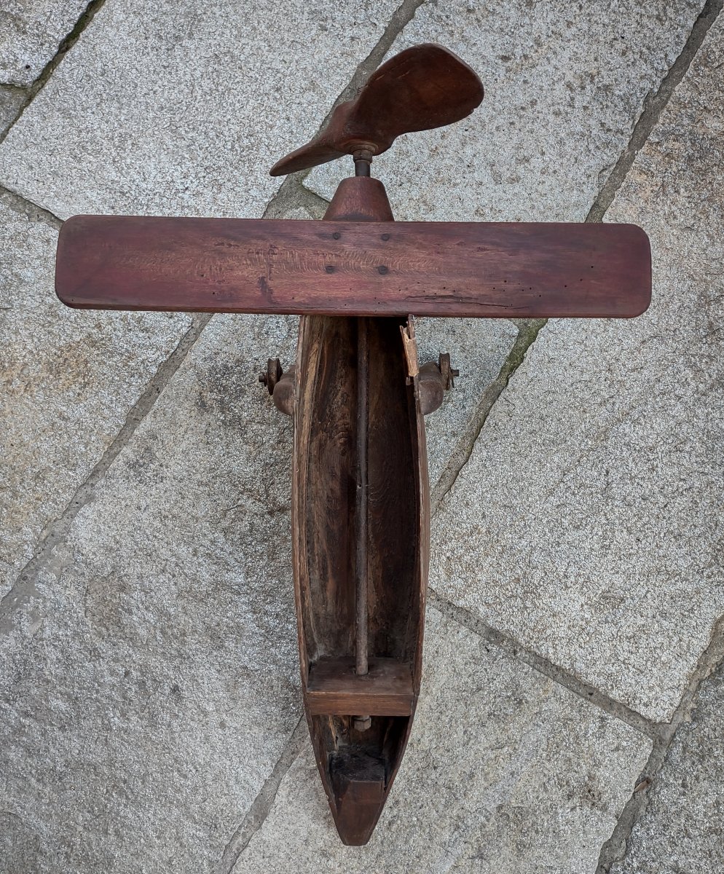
How far is the wooden wing plank from where the picture was taken?

~0.832 meters

From where the camera stands, is pixel column 562, row 411 or the wooden toy plane closer?

The wooden toy plane

Which is farther away in this picture, pixel column 23, row 307 or the wooden nose cone?

Pixel column 23, row 307

Give me the depth of the boat-shaped hull.

~0.954 meters

distance from camera to pixel column 696, row 698?

~1.058 meters

What's the as-the-crow-flies distance from the wooden toy plane @ column 362, row 381 to the wooden nose cone @ column 359, row 201?

~0.142 meters

